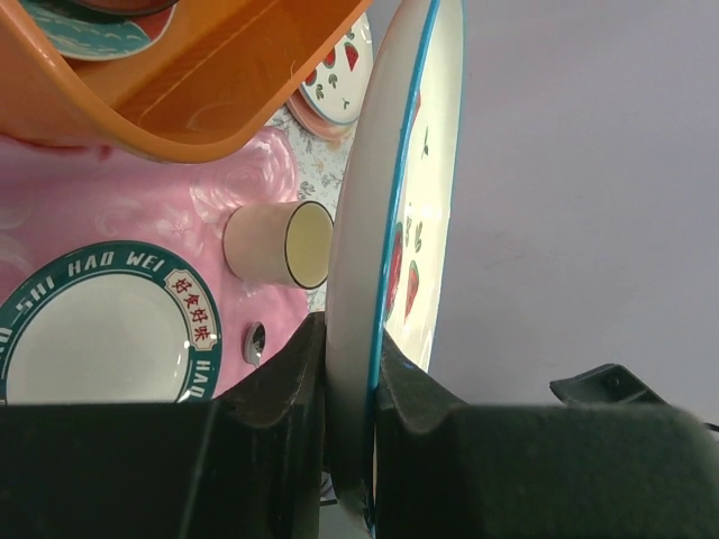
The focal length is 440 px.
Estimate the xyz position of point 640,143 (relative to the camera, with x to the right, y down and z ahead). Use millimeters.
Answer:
(382, -172, 573)

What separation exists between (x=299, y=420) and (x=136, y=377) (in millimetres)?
350

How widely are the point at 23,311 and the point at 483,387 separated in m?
0.693

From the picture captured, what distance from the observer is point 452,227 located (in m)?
0.726

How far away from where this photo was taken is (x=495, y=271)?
2.333ft

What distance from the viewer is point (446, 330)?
2.576 ft

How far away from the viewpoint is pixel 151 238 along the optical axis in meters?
0.370

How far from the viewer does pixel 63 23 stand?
0.855ft

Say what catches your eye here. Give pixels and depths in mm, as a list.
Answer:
- teal plate (90, 28): 277 mm

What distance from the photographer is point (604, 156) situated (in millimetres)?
596

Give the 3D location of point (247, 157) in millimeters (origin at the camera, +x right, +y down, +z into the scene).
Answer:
(-102, -114, 434)

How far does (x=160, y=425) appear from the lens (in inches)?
1.30

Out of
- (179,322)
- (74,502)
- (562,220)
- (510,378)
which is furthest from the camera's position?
(510,378)

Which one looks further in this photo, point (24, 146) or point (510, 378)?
point (510, 378)

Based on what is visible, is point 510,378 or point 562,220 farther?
point 510,378

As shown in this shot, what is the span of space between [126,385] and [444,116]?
318 mm

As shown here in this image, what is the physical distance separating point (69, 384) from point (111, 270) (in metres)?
0.089

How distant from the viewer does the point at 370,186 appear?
91 mm
